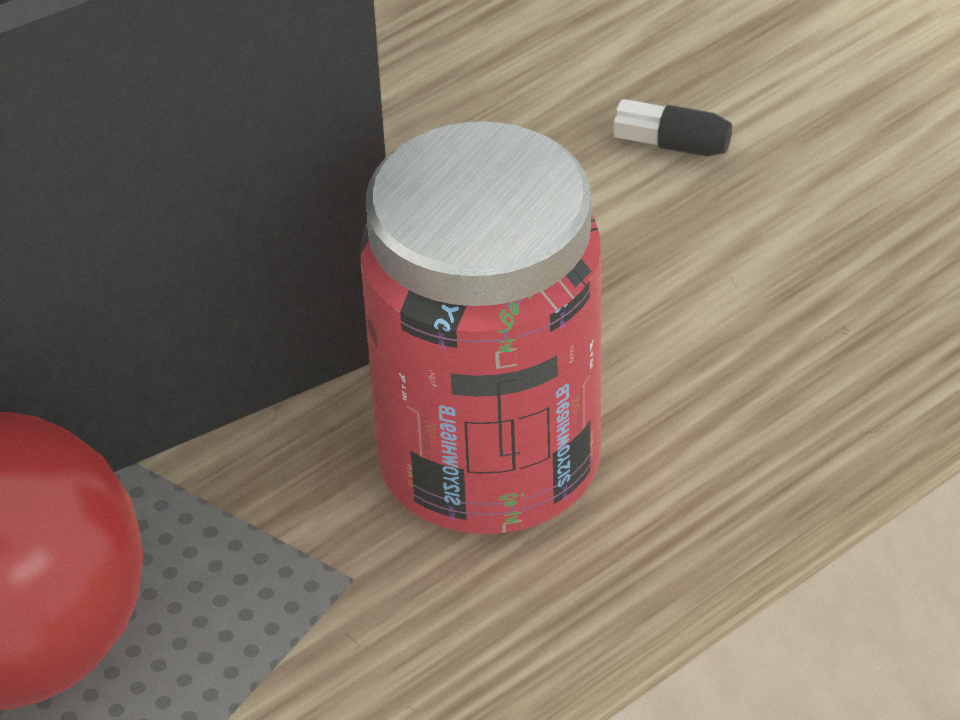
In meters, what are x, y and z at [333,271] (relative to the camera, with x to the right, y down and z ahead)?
(-0.043, -0.026, 0.825)

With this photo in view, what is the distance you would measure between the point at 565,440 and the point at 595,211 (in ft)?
0.444

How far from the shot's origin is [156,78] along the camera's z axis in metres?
0.743

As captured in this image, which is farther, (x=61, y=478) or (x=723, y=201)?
(x=723, y=201)

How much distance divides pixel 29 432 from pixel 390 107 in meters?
0.238

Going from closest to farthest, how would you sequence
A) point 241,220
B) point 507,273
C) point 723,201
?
point 507,273
point 241,220
point 723,201

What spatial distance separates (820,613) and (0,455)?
85.8 centimetres

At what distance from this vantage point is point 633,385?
0.853 meters

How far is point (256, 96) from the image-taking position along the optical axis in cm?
76.5

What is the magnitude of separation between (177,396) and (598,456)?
12.4 cm

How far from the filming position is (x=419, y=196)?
75.4 cm

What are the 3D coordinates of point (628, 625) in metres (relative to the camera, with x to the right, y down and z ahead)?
(0.041, 0.074, 0.789)

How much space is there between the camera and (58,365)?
793 millimetres

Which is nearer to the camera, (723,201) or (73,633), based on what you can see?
(73,633)

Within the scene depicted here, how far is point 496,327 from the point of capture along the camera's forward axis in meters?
0.747

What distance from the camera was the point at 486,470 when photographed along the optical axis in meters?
0.787

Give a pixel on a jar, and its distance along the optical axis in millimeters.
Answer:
[483,326], 747 millimeters

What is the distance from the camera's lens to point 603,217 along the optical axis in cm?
90.4
